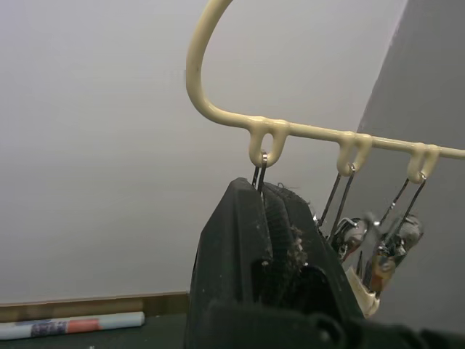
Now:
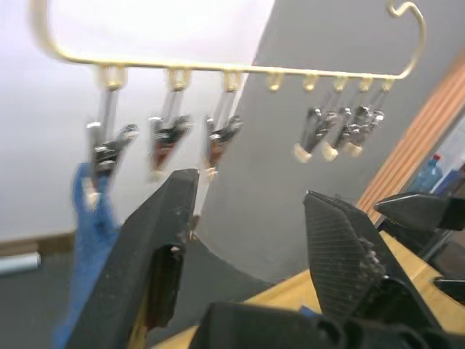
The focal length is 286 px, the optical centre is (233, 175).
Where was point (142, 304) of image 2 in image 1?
on the gripper
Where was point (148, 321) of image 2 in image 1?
on the gripper
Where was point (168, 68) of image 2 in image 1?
moved
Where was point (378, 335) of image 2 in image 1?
on the gripper
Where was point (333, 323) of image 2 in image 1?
on the gripper
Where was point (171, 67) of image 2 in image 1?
moved
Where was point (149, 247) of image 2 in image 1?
on the gripper
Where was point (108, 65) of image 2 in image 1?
moved
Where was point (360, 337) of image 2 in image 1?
on the gripper
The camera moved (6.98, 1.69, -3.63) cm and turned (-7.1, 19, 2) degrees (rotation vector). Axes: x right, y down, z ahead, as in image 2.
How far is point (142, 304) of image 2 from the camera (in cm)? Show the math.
Same point in image 1: it moves with the camera, so can't triangulate
Depth by eye ≈ 6.0 cm
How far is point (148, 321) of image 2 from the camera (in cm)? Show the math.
Same point in image 1: it moves with the camera, so can't triangulate
Depth by eye ≈ 7.0 cm
